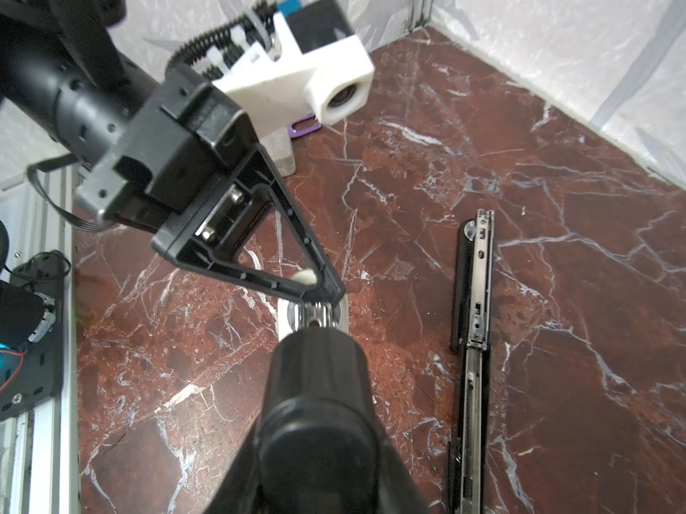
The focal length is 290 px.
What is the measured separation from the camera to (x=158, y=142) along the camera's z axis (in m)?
0.100

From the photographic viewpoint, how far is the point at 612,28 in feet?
1.293

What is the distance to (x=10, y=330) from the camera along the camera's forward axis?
284 mm

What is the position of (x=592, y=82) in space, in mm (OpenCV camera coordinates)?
(337, -224, 434)

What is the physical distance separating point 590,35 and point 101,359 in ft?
2.362

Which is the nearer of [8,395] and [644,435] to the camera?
[644,435]

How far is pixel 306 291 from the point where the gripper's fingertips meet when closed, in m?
0.059

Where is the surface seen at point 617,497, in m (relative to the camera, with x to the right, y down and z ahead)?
(0.209, 0.173, 0.244)

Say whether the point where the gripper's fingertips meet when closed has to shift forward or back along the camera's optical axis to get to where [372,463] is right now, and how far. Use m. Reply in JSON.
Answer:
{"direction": "back", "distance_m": 0.035}

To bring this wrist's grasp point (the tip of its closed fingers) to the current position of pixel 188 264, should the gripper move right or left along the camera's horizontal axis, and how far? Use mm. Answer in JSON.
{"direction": "left", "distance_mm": 59}

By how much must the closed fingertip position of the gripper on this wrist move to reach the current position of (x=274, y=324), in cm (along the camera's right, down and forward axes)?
(-6.8, 2.0, 22.7)

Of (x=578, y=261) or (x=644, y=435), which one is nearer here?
(x=644, y=435)

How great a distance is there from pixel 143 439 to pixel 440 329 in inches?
12.53

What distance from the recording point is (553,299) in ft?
1.046

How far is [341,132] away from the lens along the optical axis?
458mm

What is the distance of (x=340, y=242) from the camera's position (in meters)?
0.365

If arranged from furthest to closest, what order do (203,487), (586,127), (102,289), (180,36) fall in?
1. (180,36)
2. (586,127)
3. (102,289)
4. (203,487)

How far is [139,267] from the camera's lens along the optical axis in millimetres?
365

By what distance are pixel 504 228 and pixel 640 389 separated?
17.6 centimetres

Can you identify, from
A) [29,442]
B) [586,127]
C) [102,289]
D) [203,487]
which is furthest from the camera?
[586,127]

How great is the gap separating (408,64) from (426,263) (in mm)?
371

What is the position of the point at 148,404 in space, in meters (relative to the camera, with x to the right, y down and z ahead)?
(-0.206, 0.147, 0.286)

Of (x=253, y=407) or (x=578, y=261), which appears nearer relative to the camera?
(x=253, y=407)

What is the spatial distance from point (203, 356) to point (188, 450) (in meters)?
0.084

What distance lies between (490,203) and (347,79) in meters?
0.295

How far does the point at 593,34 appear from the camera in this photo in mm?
413

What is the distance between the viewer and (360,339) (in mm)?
308
